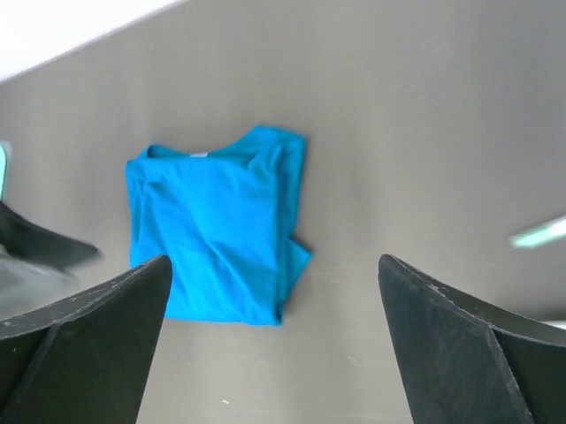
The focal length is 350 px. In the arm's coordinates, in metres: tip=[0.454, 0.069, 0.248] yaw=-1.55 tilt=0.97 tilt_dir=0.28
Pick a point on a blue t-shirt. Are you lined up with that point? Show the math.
Blue t-shirt: at (217, 234)
Where the gripper would land if lowered vertically: (354, 243)
Offset right in the image ~ -0.143 m
Offset up in the image ~ 0.009 m
Image right, in the arm's axes = (cos(yaw), sin(yaw)) = (cos(-1.55), sin(-1.55)) = (0.021, -1.000)
Image up, in the arm's axes = (-sin(yaw), cos(yaw)) = (1.000, 0.021)
Move = offset right * image right + offset up * image up = -0.143 * (0.021, -1.000) + 0.009 * (1.000, 0.021) = (0.006, 0.143) m
Target = tip + move = (0.454, 0.069) + (0.006, 0.143) = (0.460, 0.212) m
Length of the move = sqrt(0.006**2 + 0.143**2) = 0.143 m
Lined up (within 0.02 m)? 0.143 >= 0.02, so no
